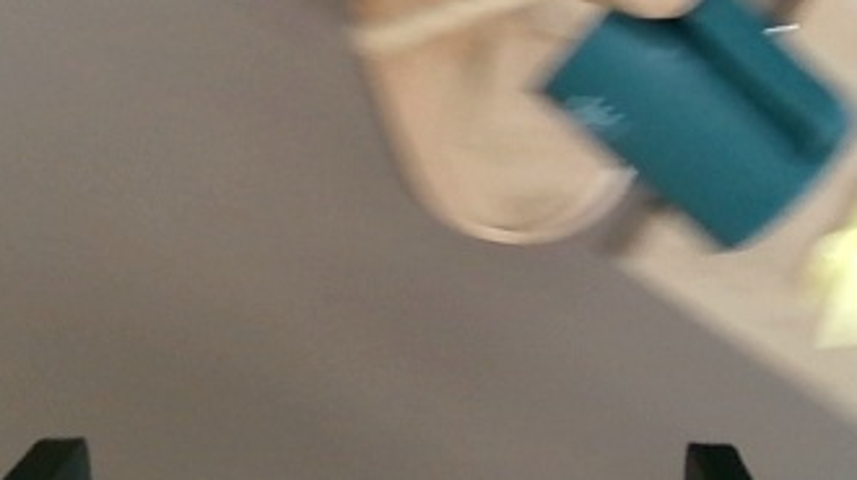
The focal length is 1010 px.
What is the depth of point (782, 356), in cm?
65.5
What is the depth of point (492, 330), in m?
0.62
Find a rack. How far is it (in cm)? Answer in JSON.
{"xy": [481, 177], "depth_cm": 59.2}
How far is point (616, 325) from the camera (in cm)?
64.1
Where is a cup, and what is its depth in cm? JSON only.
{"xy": [689, 112], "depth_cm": 30.9}
